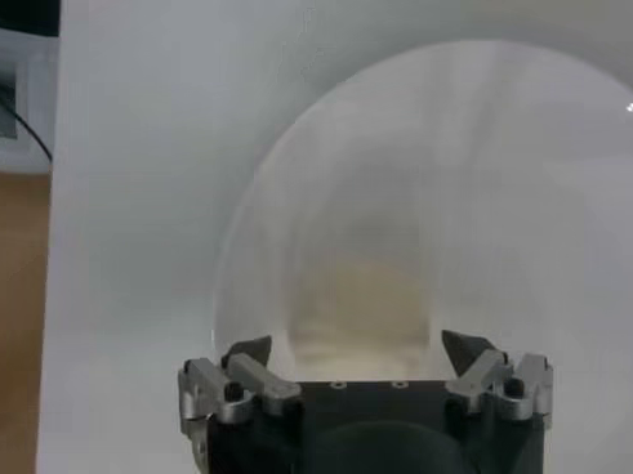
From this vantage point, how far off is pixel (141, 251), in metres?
~0.239 m.
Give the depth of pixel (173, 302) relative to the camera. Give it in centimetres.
~24.2 cm.
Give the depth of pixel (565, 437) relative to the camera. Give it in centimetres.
~26.8 cm.
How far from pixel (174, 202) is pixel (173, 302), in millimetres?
~55 mm.
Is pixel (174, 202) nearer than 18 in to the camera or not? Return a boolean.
True
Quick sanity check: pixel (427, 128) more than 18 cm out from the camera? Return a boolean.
True
